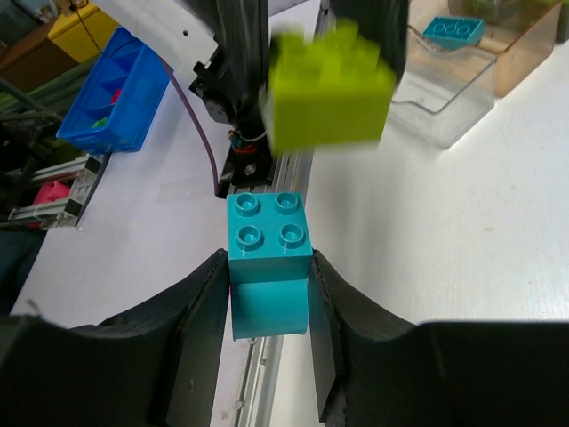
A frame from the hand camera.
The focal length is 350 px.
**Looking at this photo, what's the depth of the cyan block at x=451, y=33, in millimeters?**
From where the picture was taken, the cyan block at x=451, y=33 is about 421mm away.

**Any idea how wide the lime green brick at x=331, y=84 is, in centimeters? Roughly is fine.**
The real-world width of the lime green brick at x=331, y=84 is close to 3cm.

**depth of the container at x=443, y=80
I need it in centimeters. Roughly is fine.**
The z-distance from the camera to the container at x=443, y=80 is 42cm.

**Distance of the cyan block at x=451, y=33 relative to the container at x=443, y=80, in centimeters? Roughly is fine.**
The vector from the container at x=443, y=80 to the cyan block at x=451, y=33 has a length of 6cm.

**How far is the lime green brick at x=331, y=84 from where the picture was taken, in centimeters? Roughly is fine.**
The lime green brick at x=331, y=84 sits 9cm from the camera.

